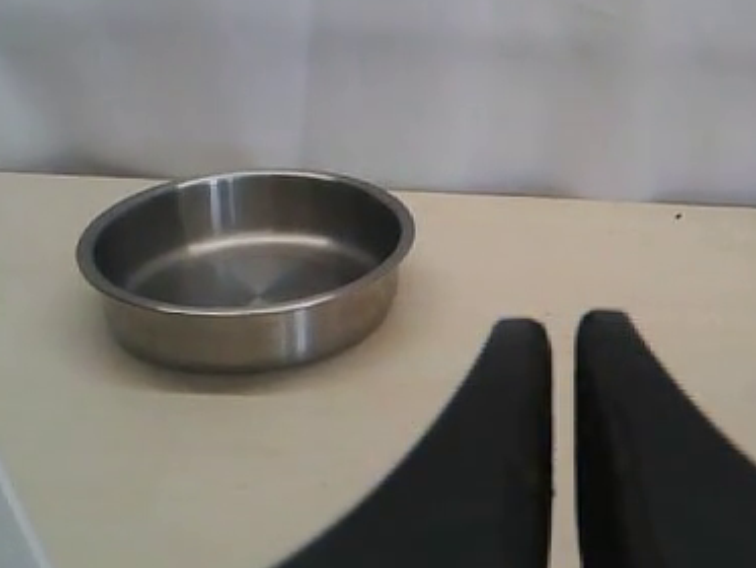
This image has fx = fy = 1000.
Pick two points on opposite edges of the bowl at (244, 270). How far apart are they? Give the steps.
Physical span ≈ 15.9 cm
Edges: (82, 270), (398, 270)
Span in the image = 398 - 82 = 316 px
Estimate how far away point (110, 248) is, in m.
0.56
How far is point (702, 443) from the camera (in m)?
0.08
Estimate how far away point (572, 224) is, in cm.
69.1
